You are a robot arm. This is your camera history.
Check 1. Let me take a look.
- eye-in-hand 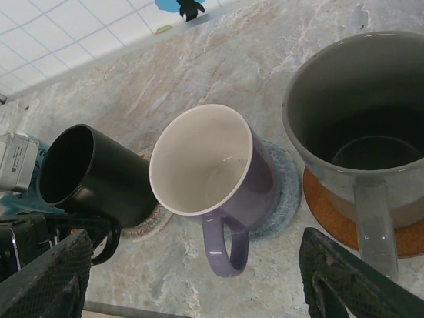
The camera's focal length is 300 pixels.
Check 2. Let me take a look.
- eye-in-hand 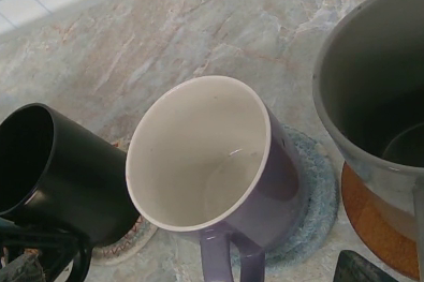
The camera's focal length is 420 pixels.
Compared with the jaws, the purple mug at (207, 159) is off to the right.
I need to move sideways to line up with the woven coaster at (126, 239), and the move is 44 mm left.
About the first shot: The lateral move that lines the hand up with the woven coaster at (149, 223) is 46 mm left.
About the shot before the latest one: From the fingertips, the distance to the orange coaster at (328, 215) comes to 174 mm.
